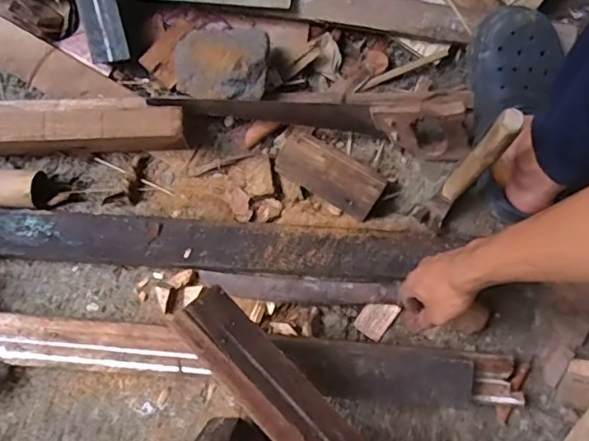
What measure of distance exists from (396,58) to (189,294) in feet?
1.412

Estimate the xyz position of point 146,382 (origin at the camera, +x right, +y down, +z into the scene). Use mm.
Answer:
(-187, 205, 709)

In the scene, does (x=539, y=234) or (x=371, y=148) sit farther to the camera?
(x=371, y=148)

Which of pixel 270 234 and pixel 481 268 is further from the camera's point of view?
pixel 270 234

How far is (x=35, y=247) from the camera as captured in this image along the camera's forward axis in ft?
2.272

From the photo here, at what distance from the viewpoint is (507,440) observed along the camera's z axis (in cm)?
70.6

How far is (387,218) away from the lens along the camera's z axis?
0.755 m

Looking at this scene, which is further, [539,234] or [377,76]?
[377,76]

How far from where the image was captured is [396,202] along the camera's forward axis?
76.3 cm

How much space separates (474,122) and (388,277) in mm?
237

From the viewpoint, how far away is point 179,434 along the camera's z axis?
698 mm

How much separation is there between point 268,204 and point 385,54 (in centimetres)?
26.2

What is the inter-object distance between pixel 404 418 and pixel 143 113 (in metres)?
0.511

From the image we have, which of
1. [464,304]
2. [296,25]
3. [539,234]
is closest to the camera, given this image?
[539,234]

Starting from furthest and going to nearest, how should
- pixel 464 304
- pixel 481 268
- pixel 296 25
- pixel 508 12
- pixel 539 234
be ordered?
1. pixel 296 25
2. pixel 508 12
3. pixel 464 304
4. pixel 481 268
5. pixel 539 234

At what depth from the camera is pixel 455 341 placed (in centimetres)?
71.8

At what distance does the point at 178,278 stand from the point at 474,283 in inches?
14.96

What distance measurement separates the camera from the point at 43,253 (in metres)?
0.698

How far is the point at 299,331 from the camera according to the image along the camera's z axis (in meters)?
0.737

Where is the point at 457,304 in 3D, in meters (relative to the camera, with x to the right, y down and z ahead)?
(0.162, 0.083, 0.553)

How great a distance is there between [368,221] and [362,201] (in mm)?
42

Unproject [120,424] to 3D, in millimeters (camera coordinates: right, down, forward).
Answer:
(-216, 253, 700)

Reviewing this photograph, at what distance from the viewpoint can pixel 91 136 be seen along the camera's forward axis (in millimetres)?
700
